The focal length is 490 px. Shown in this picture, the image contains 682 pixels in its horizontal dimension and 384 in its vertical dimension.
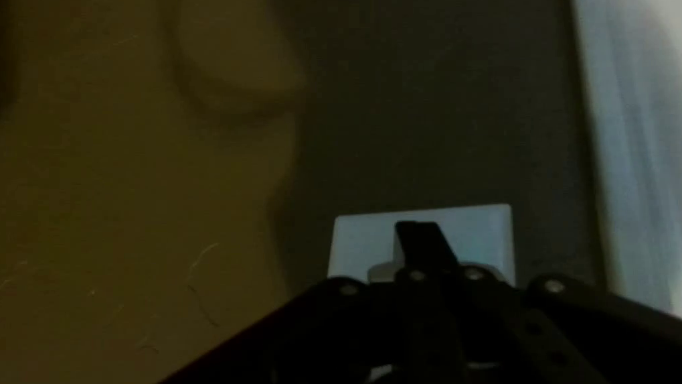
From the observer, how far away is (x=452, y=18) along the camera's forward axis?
0.819ft

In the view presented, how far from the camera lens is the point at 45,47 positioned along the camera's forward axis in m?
0.43

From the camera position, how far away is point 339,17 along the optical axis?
28.7cm

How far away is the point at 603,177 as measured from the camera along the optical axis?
6.96 inches

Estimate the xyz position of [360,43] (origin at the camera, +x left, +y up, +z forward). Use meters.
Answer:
(-0.010, 0.081, 0.269)

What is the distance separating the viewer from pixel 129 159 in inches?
11.96

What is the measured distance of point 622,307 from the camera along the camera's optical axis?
0.368ft

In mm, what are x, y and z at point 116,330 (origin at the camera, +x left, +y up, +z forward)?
(111, -68, 240)

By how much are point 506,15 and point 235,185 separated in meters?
0.16

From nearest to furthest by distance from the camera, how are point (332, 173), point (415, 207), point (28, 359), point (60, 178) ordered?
point (415, 207) → point (332, 173) → point (28, 359) → point (60, 178)

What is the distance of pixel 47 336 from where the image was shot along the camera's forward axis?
257 mm

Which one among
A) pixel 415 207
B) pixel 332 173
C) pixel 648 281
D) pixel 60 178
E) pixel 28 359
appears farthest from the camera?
pixel 60 178

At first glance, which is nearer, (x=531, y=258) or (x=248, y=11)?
(x=531, y=258)

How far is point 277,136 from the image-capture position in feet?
0.85

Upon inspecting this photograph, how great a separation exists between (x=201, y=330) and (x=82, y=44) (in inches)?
11.93

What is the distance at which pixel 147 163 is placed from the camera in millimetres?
294

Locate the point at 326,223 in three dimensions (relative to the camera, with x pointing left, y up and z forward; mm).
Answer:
(6, -14, 220)

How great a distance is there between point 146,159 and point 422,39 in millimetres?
175

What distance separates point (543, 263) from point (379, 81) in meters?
0.12

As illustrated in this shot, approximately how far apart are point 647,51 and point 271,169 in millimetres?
169

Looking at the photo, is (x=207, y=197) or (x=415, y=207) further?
(x=207, y=197)

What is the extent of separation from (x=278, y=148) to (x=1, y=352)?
0.623ft

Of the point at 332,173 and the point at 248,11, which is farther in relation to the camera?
the point at 248,11
